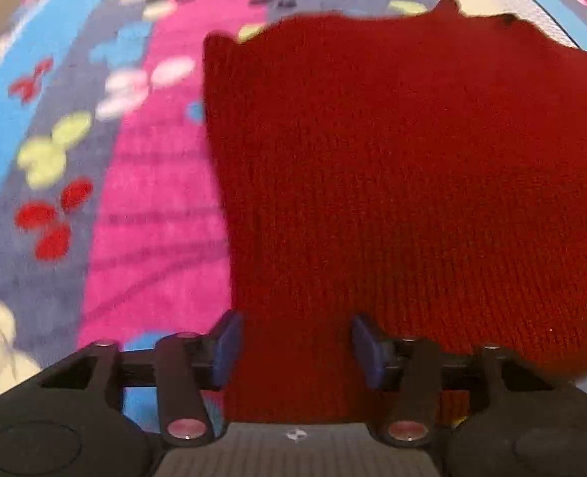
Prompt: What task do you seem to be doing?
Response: Handling or folding a red knitted item

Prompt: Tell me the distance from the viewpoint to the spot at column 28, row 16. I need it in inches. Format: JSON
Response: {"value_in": 13.8}

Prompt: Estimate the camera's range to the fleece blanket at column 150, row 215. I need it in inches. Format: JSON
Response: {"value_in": 8.5}

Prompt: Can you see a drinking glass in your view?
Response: No, there is no drinking glass in view.

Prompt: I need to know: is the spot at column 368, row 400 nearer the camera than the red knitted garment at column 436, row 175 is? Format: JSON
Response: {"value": true}

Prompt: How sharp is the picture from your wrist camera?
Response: The picture is rather soft and blurry, especially toward the top.

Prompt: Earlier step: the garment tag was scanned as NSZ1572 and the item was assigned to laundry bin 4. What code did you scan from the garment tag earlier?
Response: The garment tag was scanned as NSZ1572.

